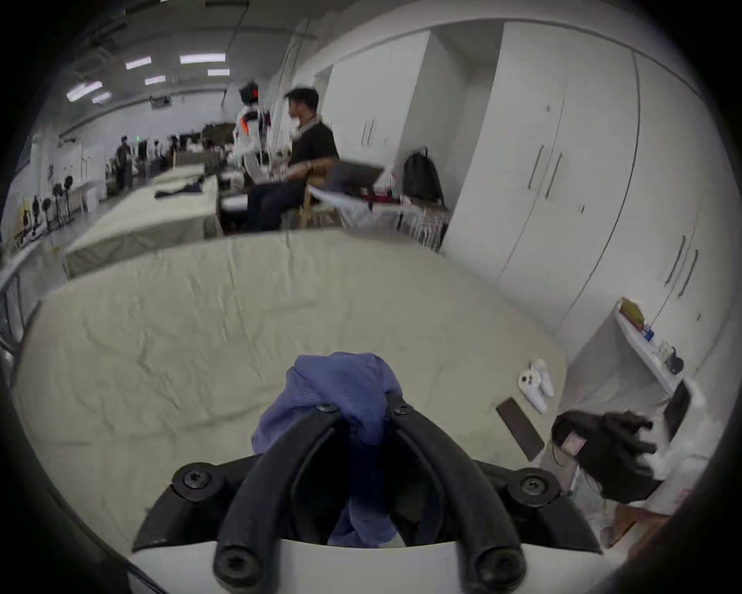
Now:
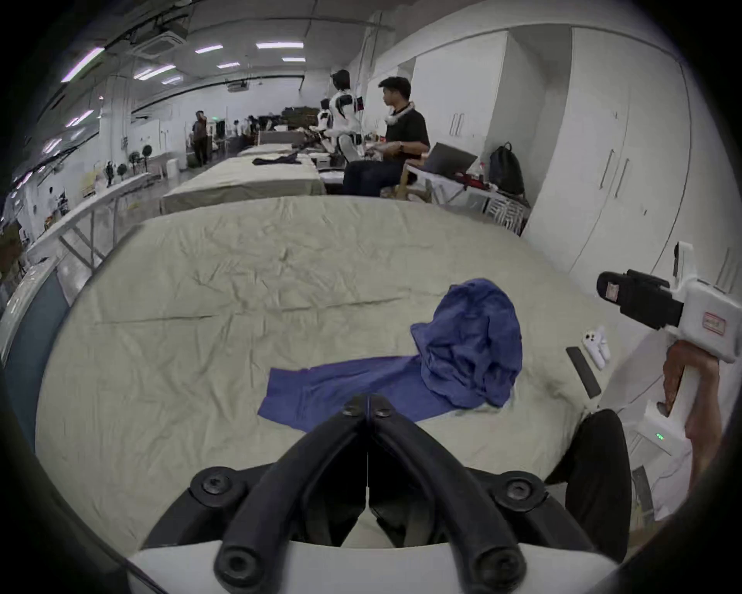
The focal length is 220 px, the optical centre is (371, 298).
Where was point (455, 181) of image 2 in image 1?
[361, 199]
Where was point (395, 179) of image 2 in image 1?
[298, 200]
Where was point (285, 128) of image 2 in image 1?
[201, 147]
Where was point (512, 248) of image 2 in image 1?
[426, 274]
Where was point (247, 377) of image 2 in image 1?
out of view
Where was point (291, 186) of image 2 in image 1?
[183, 228]
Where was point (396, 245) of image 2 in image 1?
[267, 312]
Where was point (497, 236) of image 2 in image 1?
[408, 260]
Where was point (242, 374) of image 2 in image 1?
out of view
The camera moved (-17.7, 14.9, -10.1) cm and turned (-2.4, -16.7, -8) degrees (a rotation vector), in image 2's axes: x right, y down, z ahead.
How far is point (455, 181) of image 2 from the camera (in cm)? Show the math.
In image 1: (361, 199)
Lens distortion: too large to triangulate
Depth by eye ≈ 111.0 cm
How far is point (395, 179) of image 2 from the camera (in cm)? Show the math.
In image 1: (298, 200)
Lens distortion: too large to triangulate
Depth by eye ≈ 150.5 cm
